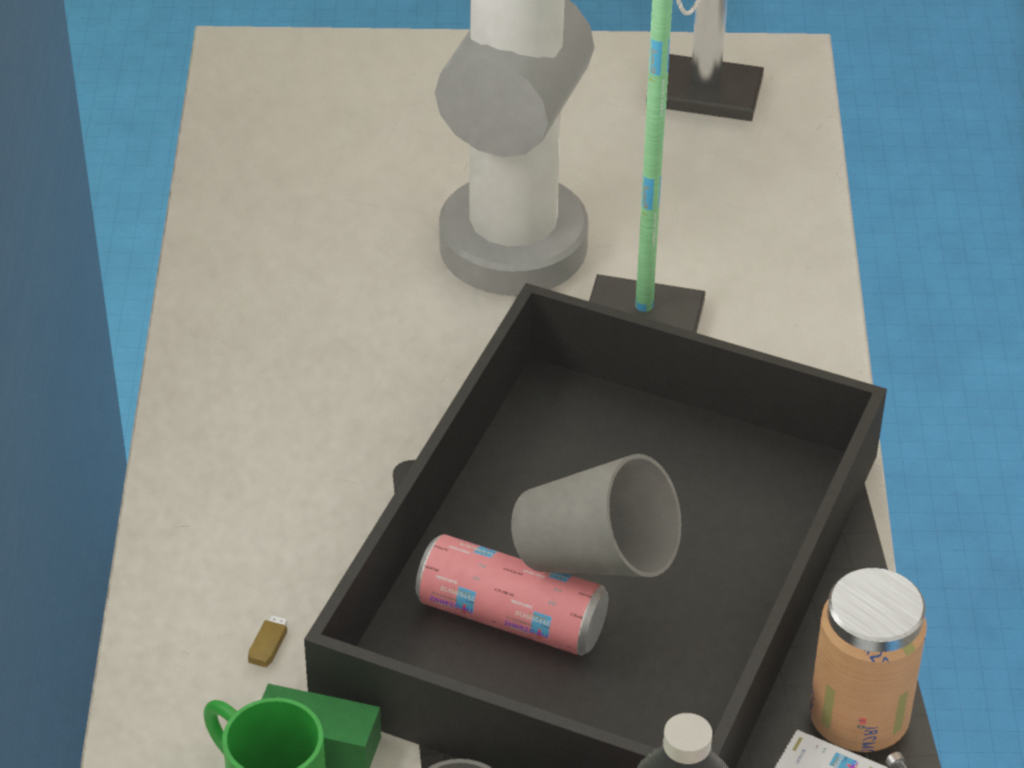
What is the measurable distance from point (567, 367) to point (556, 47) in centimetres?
25.9

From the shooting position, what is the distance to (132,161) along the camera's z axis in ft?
11.493

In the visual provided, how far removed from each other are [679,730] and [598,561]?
0.213 m

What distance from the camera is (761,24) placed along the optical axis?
3.725 m

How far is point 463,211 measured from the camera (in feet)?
7.344

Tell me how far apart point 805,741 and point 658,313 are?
1.491ft

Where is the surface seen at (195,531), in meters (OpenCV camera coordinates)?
(-0.241, 0.112, 2.026)

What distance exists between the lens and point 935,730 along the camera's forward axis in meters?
2.846

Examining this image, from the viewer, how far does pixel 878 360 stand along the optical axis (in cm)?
324.8

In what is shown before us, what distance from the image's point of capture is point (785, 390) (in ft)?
6.782

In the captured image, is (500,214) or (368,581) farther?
(500,214)

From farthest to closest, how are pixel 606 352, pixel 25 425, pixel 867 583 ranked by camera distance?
pixel 25 425 > pixel 606 352 > pixel 867 583

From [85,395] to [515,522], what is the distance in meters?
0.840

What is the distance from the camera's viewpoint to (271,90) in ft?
7.898

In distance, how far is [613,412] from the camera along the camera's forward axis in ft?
6.940

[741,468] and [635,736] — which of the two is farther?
[741,468]

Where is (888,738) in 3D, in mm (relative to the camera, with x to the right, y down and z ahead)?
(265, 249, 1870)

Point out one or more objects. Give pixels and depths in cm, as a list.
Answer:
- cup (581, 523): 185.3 cm
- plug (267, 641): 193.9 cm
